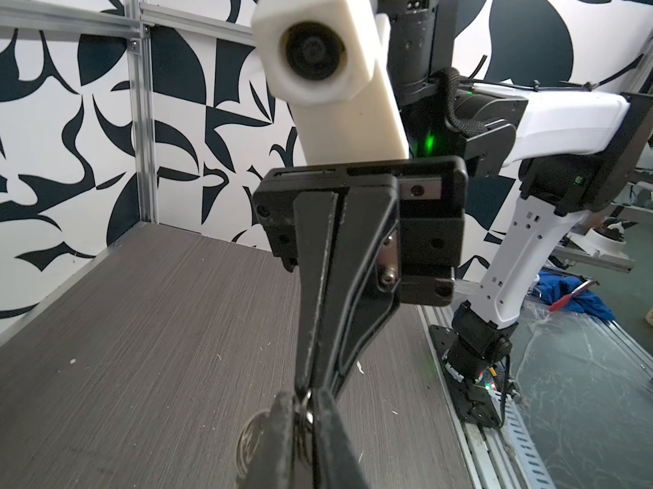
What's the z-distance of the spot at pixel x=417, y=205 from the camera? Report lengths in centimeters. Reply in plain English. Relative to the camera, the spot at pixel x=417, y=205 sits at a depth of 14.9 centimeters.
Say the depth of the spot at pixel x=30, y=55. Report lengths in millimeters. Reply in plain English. The estimated depth of the spot at pixel x=30, y=55 from the camera is 408 millimeters.
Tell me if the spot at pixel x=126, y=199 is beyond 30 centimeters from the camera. yes
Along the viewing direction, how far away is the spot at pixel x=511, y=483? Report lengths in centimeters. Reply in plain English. The depth of the spot at pixel x=511, y=483 is 46.3 centimeters.
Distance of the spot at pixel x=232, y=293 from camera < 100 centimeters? yes
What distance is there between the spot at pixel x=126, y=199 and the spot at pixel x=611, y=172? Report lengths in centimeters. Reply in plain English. A straight line from the spot at pixel x=126, y=199 to the spot at pixel x=611, y=172 would be 88.5 centimeters long.
